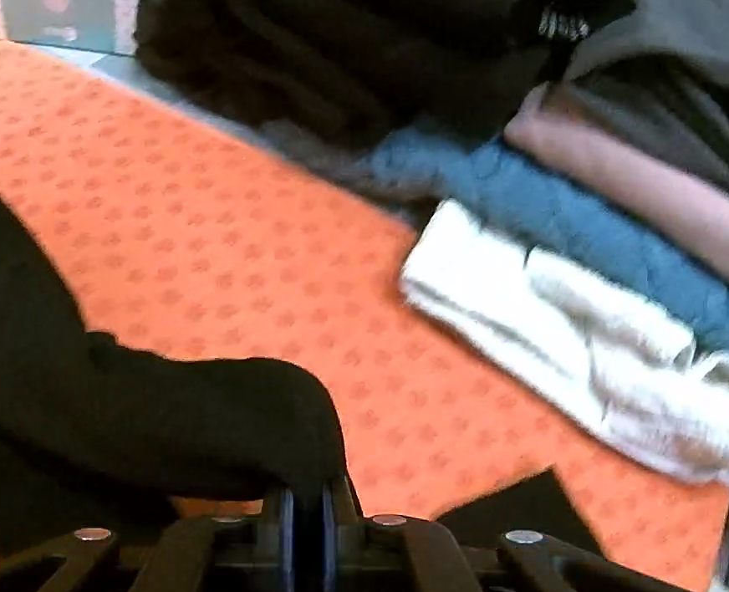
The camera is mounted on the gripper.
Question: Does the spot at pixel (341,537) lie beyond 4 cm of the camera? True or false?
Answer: True.

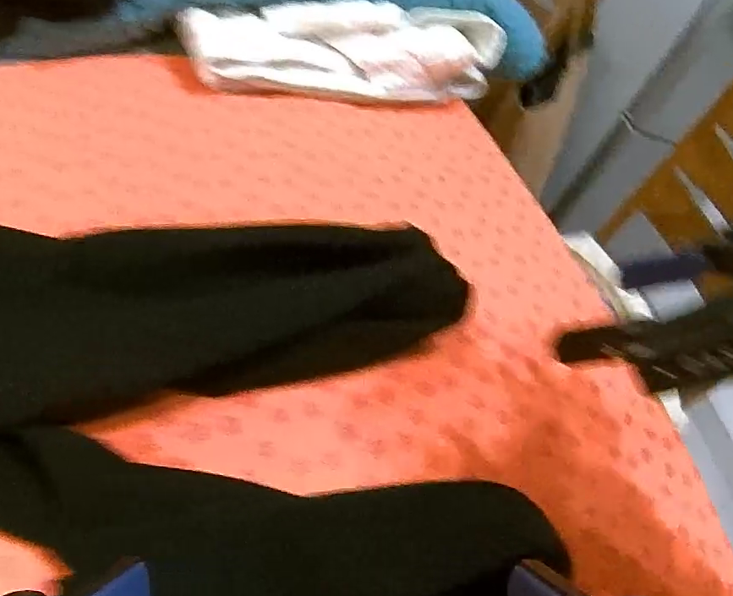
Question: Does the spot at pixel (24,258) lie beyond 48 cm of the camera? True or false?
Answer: False.

